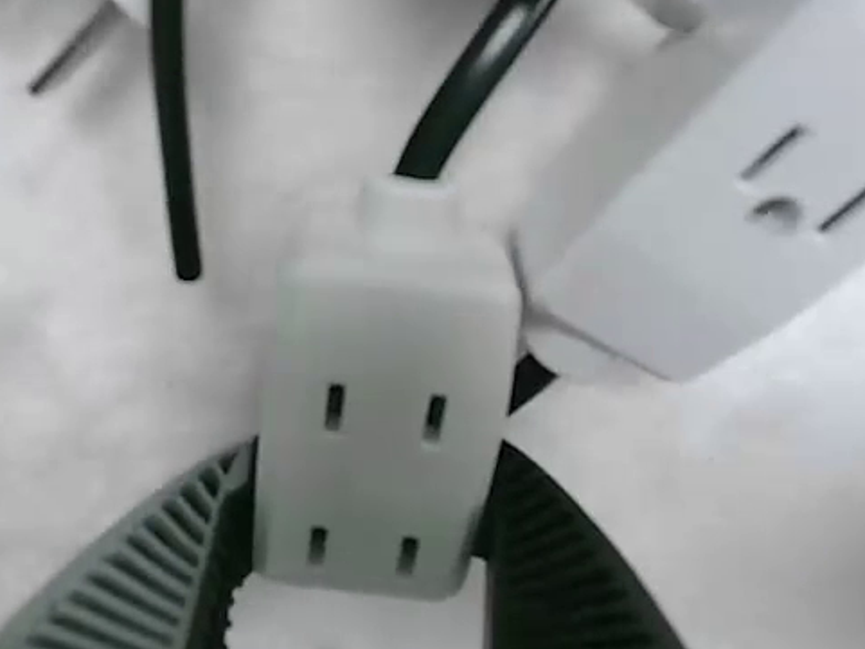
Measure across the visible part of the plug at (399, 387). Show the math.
Real span ≈ 2.8 cm
Edges: (269, 366), (507, 405)
Span in the image = √((507 − 269)² + (405 − 366)²) = 241 px
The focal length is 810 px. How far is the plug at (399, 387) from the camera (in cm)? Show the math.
Depth = focal length × real span / span in the image = 810 × 2.8 / 241 = 9.4 cm
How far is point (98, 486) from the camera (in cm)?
13.1
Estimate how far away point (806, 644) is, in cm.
16.0
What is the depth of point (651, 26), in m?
0.10
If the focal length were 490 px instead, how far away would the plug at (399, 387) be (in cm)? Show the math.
Depth = focal length × real span / span in the image = 490 × 2.8 / 241 = 5.7 cm
